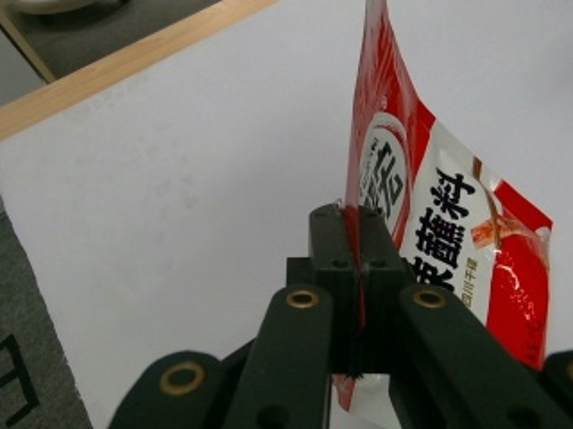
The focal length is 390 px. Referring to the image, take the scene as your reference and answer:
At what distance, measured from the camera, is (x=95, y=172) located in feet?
1.095

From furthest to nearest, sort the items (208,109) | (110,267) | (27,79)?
(27,79) > (208,109) > (110,267)

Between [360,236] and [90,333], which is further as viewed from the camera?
[90,333]

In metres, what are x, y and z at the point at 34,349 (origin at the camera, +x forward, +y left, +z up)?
(0.892, 0.566, -0.305)

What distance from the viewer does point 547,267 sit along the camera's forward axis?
0.776ft

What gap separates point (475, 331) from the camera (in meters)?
0.062

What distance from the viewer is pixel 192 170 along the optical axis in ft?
1.055

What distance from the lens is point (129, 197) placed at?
1.031ft

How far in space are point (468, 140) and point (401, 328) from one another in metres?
0.275

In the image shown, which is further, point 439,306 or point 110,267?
point 110,267

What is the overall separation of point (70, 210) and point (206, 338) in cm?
16.2

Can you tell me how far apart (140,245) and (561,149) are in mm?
325

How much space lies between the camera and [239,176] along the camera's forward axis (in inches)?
12.31

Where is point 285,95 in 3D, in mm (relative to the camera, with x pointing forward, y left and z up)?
(357, 0, 109)

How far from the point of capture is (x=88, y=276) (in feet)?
0.918

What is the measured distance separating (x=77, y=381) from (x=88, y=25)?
5.782ft

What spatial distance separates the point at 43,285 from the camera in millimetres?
280
